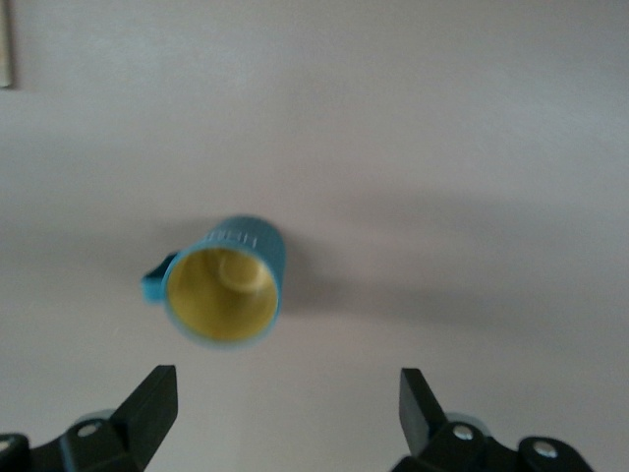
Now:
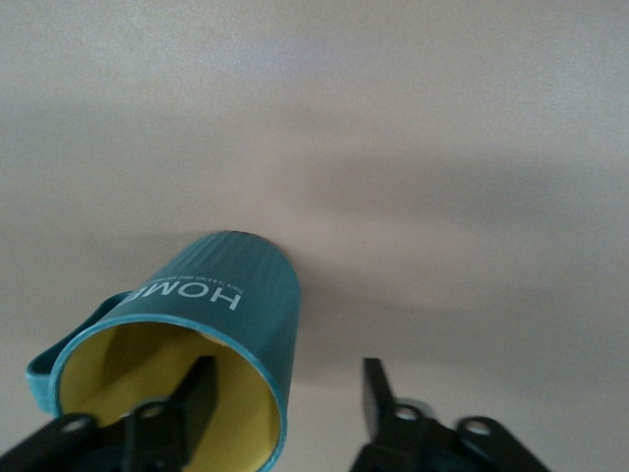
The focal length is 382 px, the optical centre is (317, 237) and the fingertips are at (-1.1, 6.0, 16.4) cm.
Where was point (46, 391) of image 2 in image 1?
[155, 288]
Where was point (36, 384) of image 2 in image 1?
[150, 285]
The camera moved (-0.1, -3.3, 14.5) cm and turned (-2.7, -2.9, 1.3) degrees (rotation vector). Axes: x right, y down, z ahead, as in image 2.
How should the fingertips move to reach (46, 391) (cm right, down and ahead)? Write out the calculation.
In image 1: (155, 288)
Lens distortion: small
With the camera's turn undone = (155, 288) rotated by (2.7, 2.9, -1.3) degrees = (179, 272)
Parallax in x = 179 − 46 = 133 px
Pixels from centre = 179 − 317 = -138 px
Depth = (focal length × move right − pixels from centre × move ahead) / parallax = (382 × (-0.1) − (-138) × 14.5) / 133 = (-38.2 − (-2001)) / 133 = 1962.8 / 133 = 14.8 cm
Right of the camera ≈ -10.7 cm
Down from the camera ≈ 6.0 cm
Offset = (right, down, depth) − fingertips = (-10.7, 6.0, 14.8) − (-1.1, 6.0, 16.4) = (-9.6, 0.0, -1.6) cm
Between the fingers? no
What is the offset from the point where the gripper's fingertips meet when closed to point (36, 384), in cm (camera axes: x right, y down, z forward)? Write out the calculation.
In image 1: (150, 285)
Lens distortion: small
With the camera's turn undone = (150, 285) rotated by (2.7, 2.9, -1.3) degrees = (174, 269)
Parallax in x = 174 − 36 = 138 px
Pixels from centre = 174 − 317 = -143 px
Depth = (focal length × move right − pixels from centre × move ahead) / parallax = (382 × (-0.1) − (-143) × 14.5) / 138 = (-38.2 − (-2073.5)) / 138 = 2035.3 / 138 = 14.7 cm
Right of the camera ≈ -10.9 cm
Down from the camera ≈ 5.8 cm
Offset = (right, down, depth) − fingertips = (-10.9, 5.8, 14.7) − (-1.1, 6.0, 16.4) = (-9.8, -0.2, -1.7) cm
Between the fingers? no
